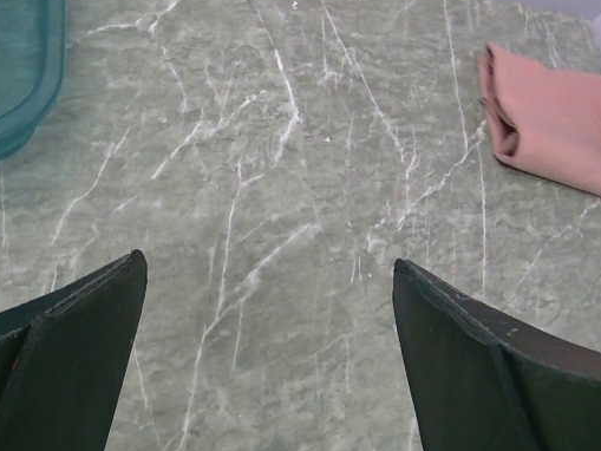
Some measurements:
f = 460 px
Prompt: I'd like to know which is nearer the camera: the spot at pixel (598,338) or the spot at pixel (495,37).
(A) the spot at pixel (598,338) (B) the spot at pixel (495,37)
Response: (A) the spot at pixel (598,338)

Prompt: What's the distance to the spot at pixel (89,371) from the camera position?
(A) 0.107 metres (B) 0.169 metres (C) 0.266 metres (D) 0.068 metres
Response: (A) 0.107 metres

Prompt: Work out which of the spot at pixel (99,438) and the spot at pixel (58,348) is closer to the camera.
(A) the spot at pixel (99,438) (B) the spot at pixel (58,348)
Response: (B) the spot at pixel (58,348)

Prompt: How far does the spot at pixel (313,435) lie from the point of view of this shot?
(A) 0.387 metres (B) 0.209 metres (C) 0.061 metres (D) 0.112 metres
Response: (A) 0.387 metres

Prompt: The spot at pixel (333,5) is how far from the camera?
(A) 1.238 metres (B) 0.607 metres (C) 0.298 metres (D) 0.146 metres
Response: (B) 0.607 metres

